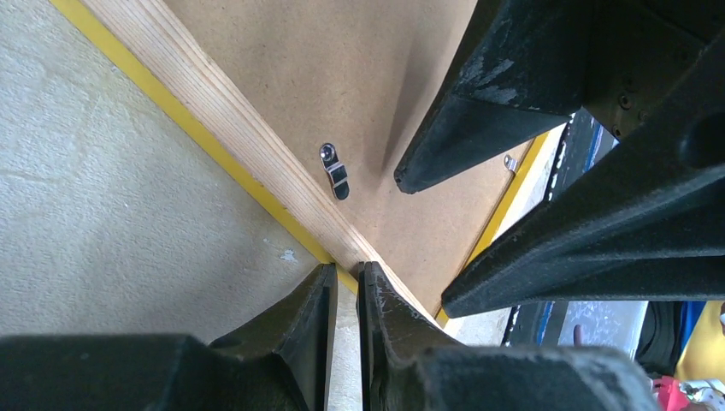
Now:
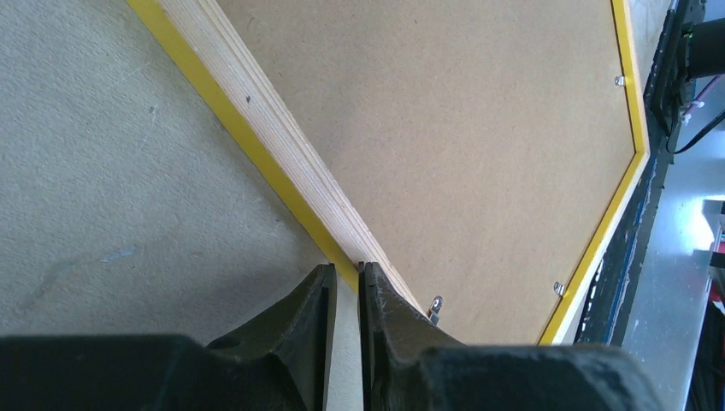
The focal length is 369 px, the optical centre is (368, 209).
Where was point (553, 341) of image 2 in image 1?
[502, 224]
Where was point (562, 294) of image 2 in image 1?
[513, 171]
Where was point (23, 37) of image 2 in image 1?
out of view
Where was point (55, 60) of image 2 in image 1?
out of view
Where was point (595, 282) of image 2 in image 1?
[556, 170]
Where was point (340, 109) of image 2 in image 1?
out of view
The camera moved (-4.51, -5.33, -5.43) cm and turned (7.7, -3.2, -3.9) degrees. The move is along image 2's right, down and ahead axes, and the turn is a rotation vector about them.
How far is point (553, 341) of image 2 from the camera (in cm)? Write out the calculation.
In image 1: (502, 224)
Lens distortion: small
Corrected for the turn = (502, 224) rotated by (-7.7, 3.2, 3.9) degrees = (525, 285)
Parallax in y = 285 - 341 = -56 px
Pixels from centre = 285 - 209 = 76 px
Depth = (focal length × move down - pixels from centre × move ahead) / parallax = (369 × (-5.33) - 76 × (-5.43)) / (-56) = (-1966.77 - (-412.68)) / (-56) = -1554.09 / (-56) = 27.8 cm
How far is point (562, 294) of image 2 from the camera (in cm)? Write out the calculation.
In image 1: (513, 171)
Lens distortion: small
Corrected for the turn = (513, 171) rotated by (-7.7, 3.2, 3.9) degrees = (537, 231)
Parallax in y = 231 - 294 = -63 px
Pixels from centre = 231 - 209 = 22 px
Depth = (focal length × move down - pixels from centre × move ahead) / parallax = (369 × (-5.33) - 22 × (-5.43)) / (-63) = (-1966.77 - (-119.46)) / (-63) = -1847.31 / (-63) = 29.3 cm
